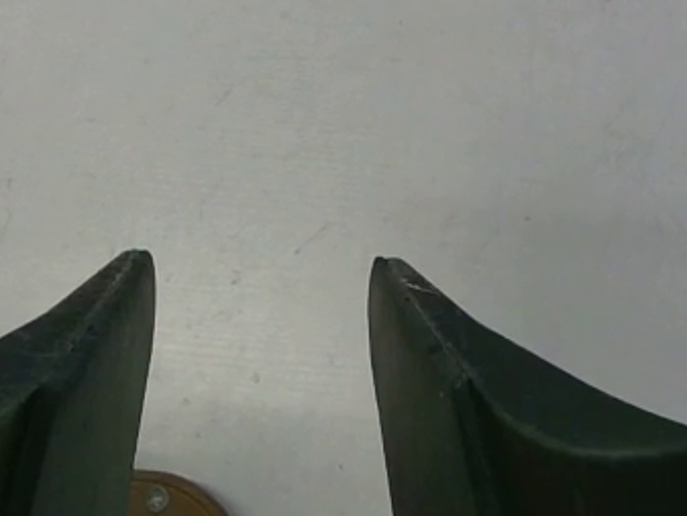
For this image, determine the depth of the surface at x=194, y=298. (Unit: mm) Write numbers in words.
four hundred twenty-four millimetres
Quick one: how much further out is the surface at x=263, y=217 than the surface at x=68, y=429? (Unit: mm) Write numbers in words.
three hundred forty-four millimetres
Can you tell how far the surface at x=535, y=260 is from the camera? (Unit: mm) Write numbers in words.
four hundred fifteen millimetres
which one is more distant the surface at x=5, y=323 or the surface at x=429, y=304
the surface at x=5, y=323
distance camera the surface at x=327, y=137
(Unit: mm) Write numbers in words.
four hundred thirty-nine millimetres
